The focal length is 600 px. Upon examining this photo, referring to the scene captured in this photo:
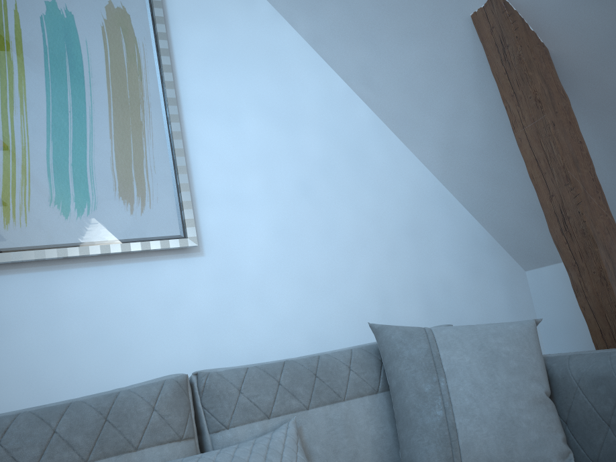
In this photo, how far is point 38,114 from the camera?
215 centimetres

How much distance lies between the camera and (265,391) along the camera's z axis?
5.40 ft

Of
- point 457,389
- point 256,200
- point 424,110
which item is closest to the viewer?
point 457,389

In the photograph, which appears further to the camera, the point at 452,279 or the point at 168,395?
the point at 452,279

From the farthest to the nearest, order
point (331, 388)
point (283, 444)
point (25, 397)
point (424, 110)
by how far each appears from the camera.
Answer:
point (424, 110) → point (25, 397) → point (331, 388) → point (283, 444)

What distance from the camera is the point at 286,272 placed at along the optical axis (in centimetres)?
248

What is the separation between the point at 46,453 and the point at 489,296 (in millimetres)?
2190

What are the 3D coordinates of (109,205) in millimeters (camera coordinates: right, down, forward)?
(-732, -95, 2186)

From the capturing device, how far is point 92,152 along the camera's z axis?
7.24 feet

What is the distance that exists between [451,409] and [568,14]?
4.54 ft

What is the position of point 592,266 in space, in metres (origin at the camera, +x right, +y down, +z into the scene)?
(0.97, 0.12, 2.04)

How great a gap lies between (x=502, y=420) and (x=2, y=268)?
1.65 meters

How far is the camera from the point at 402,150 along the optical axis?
115 inches

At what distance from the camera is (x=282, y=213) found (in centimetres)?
254

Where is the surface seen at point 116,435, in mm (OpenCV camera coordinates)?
(-463, 494, 1427)

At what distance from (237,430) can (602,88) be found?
1.72 meters

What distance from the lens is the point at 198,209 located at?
7.79 feet

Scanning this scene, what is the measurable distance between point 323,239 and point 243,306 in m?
0.48

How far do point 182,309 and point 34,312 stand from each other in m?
0.51

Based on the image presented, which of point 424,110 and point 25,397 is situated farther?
point 424,110

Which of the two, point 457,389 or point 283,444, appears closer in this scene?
point 283,444

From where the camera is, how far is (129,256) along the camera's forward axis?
2205 mm

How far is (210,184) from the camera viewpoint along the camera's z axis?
2.42 meters
